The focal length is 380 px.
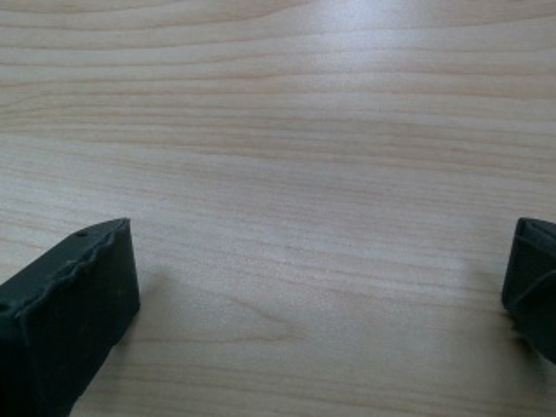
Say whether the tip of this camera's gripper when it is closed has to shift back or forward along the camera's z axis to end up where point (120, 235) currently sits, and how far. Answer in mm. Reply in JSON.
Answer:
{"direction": "back", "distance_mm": 27}

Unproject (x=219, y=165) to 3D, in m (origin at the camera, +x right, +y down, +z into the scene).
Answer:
(-0.021, -0.016, 0.139)

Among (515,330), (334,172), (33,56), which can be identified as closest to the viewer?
(515,330)

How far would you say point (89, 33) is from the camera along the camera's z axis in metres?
0.172

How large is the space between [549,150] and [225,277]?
0.413 feet

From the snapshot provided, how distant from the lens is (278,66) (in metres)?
0.158

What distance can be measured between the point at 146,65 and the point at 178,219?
0.075 metres

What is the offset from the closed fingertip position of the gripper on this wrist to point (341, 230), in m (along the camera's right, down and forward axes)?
(0.010, 0.001, 0.015)

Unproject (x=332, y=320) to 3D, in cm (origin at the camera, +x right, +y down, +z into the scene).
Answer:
(1.7, 3.4, 11.5)

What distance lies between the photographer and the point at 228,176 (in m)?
0.137

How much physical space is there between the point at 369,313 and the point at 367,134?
0.066 meters

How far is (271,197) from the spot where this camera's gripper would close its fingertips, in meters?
0.027

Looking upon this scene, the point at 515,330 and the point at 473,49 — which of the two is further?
the point at 473,49

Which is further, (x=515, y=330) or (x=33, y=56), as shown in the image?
(x=33, y=56)

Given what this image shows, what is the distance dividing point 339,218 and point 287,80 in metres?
0.064

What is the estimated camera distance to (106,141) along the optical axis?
14.6 cm

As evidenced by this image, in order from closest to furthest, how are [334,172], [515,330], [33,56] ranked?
[515,330]
[334,172]
[33,56]

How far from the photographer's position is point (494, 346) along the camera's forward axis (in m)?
0.110

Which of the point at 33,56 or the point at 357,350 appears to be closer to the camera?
the point at 357,350

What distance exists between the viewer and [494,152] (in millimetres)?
136

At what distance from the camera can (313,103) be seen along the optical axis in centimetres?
14.9

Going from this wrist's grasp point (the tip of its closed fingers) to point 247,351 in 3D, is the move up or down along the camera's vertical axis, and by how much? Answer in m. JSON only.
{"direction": "down", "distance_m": 0.036}

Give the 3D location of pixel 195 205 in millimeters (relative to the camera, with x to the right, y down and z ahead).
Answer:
(-29, -1, 133)

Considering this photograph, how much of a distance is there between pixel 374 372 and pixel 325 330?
18 millimetres

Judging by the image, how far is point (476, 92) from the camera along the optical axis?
148 mm

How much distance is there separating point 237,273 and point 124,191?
0.171 feet

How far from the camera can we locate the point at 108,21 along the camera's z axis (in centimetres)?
17.4
